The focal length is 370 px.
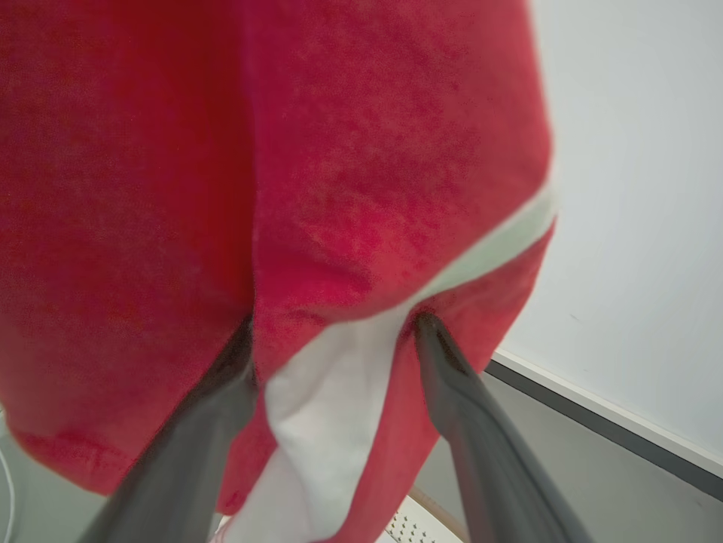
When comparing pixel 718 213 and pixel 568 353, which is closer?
pixel 718 213

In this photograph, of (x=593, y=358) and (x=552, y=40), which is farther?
(x=593, y=358)

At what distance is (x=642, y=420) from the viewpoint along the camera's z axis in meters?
0.577

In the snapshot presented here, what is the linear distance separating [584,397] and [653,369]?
12.2cm

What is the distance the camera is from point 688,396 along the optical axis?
1.710 feet

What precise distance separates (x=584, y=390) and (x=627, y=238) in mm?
281

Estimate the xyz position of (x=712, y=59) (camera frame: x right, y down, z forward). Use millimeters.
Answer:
(366, -221, 388)

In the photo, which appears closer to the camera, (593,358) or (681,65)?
(681,65)

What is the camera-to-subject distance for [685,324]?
0.494m

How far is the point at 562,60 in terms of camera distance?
484mm

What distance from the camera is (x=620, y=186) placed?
490 mm

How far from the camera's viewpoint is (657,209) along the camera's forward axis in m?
0.473

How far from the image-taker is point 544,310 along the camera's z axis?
633mm

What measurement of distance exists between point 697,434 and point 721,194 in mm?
361

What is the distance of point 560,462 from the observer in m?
0.546

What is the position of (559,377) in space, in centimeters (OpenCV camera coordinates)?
(35.5, 19.1, 65.5)

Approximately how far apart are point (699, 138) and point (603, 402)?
0.421 meters

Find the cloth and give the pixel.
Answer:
(205, 188)

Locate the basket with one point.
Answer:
[419,519]
